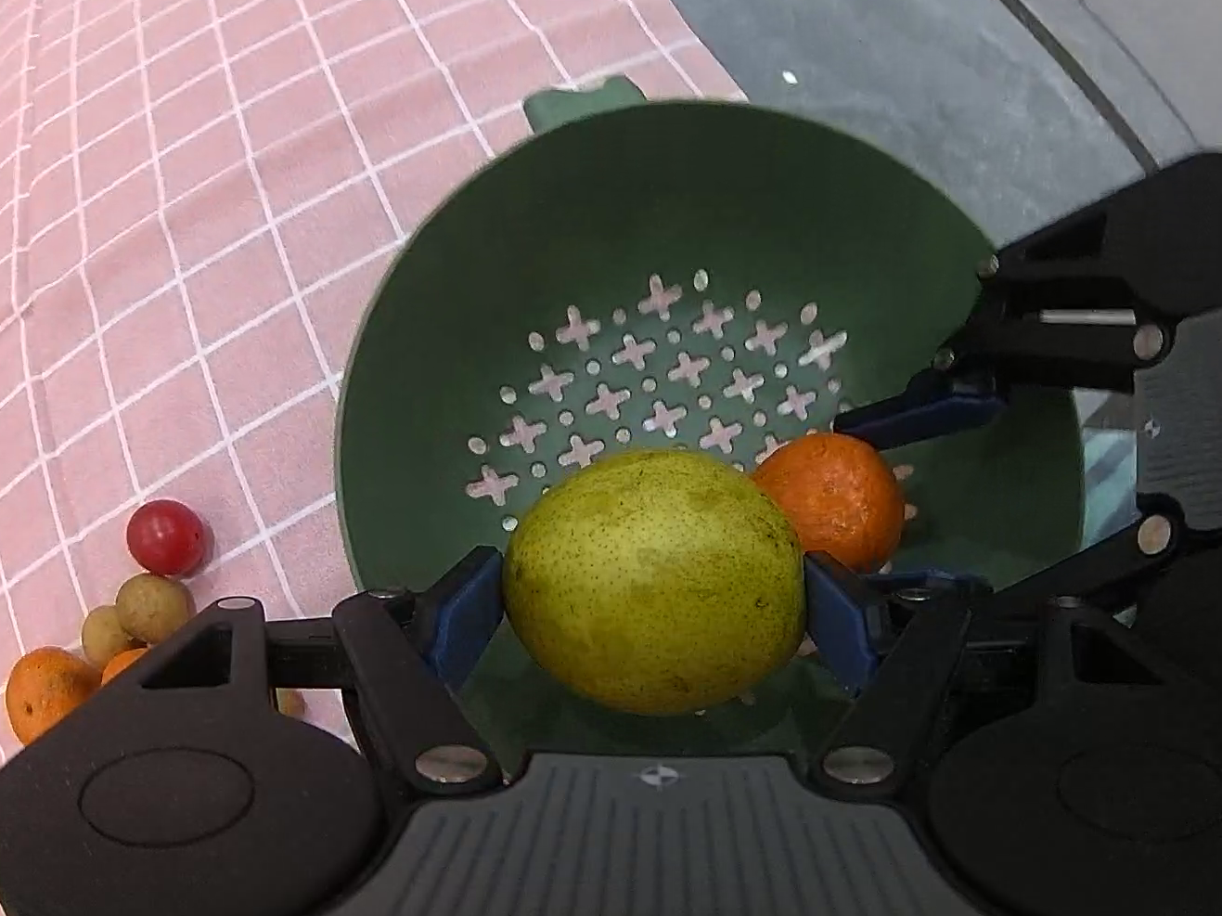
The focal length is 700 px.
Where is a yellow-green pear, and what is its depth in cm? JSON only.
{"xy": [654, 581], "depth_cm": 11.9}
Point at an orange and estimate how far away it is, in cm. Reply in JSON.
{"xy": [834, 498], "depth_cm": 17.3}
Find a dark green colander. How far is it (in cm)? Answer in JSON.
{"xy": [431, 336], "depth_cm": 17.6}
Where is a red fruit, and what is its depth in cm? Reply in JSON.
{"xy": [164, 537], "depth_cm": 18.0}
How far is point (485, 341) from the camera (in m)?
0.19
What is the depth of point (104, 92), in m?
0.24
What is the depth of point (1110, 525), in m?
0.23
